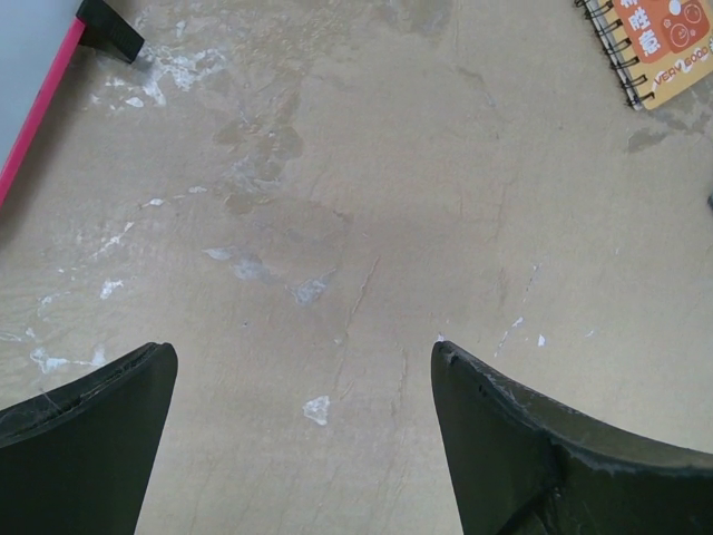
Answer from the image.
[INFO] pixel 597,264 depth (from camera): 13 inches
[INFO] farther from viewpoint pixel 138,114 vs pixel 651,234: Pixel 651,234
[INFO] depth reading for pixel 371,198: 11 inches
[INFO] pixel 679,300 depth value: 14 inches
